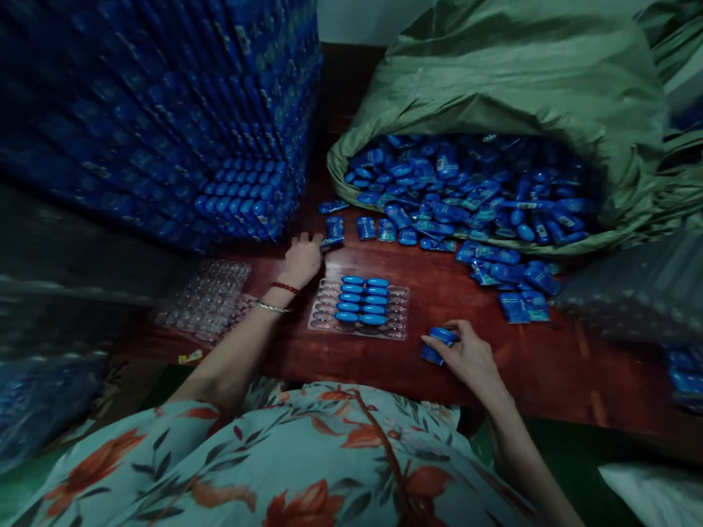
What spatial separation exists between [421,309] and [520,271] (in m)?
0.200

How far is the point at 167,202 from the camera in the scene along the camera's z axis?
0.329 m

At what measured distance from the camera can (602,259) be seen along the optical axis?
1.384ft

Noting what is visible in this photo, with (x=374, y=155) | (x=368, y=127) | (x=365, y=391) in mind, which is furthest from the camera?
(x=374, y=155)

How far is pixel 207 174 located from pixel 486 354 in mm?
565

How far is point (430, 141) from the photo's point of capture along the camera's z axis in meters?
0.438

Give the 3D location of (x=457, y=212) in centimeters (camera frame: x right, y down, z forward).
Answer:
(19.9, -12.9, 44.1)

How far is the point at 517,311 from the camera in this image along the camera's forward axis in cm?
41.2

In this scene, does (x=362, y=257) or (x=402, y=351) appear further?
(x=362, y=257)

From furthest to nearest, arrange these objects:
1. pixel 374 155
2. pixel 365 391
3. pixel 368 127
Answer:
pixel 374 155, pixel 368 127, pixel 365 391

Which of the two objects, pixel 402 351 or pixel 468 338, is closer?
pixel 468 338

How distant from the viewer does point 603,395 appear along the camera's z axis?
371 mm

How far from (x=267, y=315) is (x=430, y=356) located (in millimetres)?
271

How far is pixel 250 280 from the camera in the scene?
1.501 feet

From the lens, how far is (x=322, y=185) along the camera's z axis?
2.108 feet

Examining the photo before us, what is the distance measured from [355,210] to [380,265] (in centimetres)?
18.2

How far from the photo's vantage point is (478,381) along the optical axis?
0.294 metres

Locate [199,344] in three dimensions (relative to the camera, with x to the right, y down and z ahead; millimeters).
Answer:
(-260, 183, 384)

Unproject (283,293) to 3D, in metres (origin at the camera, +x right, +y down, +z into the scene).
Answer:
(-0.108, 0.063, 0.356)

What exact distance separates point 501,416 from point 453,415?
140 mm

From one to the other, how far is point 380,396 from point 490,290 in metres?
0.307

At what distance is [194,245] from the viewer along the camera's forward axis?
1.351 feet

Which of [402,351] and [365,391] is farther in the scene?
[402,351]
